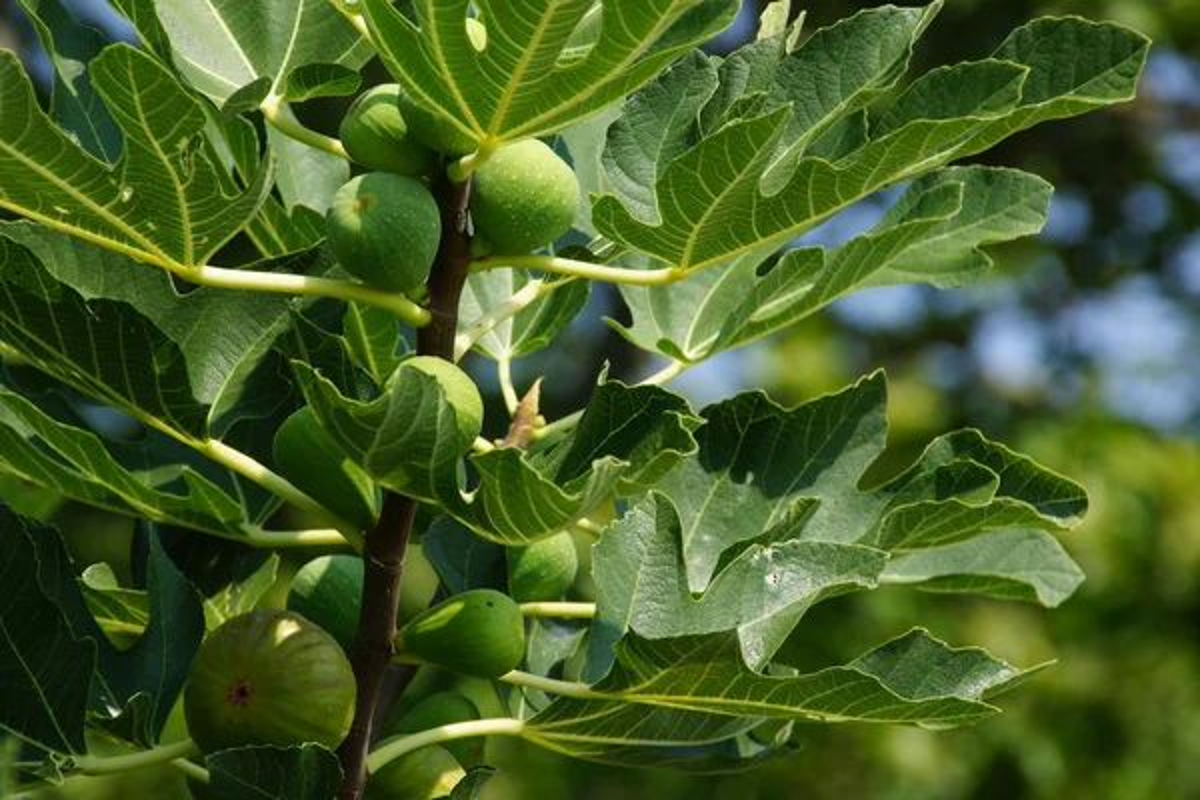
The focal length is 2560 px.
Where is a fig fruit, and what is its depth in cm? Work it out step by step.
Pixel: (269, 685)
Opposite edges: (185, 691), (353, 679)
Span in the image = sqrt((353 - 185)^2 + (691 - 679)^2) = 168 px
Physical span: about 5.0 cm
Depth = focal length * physical span / span in the image = 2560 * 5.0 / 168 = 76.2 cm
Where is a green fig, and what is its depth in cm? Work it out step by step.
Pixel: (385, 231)
Opposite edges: (351, 181), (421, 285)
Span in the image = sqrt((421 - 351)^2 + (285 - 181)^2) = 125 px
Physical span: about 3.7 cm
Depth = focal length * physical span / span in the image = 2560 * 3.7 / 125 = 75.8 cm
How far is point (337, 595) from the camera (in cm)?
82.0
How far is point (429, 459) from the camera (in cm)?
73.1
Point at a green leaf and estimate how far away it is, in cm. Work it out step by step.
Pixel: (901, 149)
Opposite edges: (601, 229), (1133, 33)
Span in the image = sqrt((1133 - 601)^2 + (229 - 33)^2) = 567 px
Physical span: about 17.2 cm
Depth = focal length * physical span / span in the image = 2560 * 17.2 / 567 = 77.7 cm
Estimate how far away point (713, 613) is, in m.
0.781
